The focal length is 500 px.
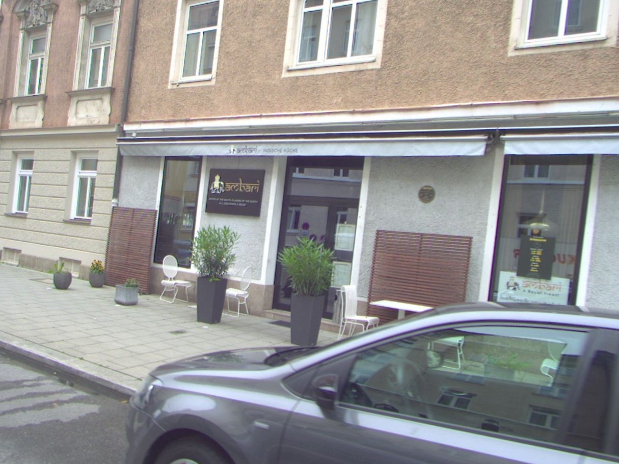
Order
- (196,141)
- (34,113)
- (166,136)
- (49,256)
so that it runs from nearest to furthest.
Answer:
(196,141) → (166,136) → (49,256) → (34,113)

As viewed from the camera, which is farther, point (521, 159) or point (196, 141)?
point (196, 141)

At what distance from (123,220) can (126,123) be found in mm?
2283

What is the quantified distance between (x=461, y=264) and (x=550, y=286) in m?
1.24

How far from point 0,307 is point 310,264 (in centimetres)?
512

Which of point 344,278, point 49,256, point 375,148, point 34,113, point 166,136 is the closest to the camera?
point 375,148

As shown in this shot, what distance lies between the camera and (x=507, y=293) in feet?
26.5

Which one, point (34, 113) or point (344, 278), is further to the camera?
point (34, 113)

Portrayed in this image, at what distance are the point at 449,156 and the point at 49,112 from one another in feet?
35.6

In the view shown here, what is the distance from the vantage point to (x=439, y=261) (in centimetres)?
830

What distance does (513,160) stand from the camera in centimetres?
859

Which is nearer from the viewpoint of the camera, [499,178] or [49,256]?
[499,178]

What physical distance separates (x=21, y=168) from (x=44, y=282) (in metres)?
5.17

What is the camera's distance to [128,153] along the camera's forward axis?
11.6 m

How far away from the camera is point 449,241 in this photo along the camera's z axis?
8308 mm

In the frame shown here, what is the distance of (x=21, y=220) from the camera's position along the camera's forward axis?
533 inches

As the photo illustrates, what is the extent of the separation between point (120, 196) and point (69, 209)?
2.08 m

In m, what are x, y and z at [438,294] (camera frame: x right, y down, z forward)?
(2.00, 0.95, 8.17)

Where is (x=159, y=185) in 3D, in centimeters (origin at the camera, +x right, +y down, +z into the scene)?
(-347, -103, 1135)

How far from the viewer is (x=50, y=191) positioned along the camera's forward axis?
43.0ft

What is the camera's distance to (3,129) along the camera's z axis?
14303mm

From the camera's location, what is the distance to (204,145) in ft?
34.4

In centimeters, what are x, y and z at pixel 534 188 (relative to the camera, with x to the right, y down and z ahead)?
(444, -82, 1075)
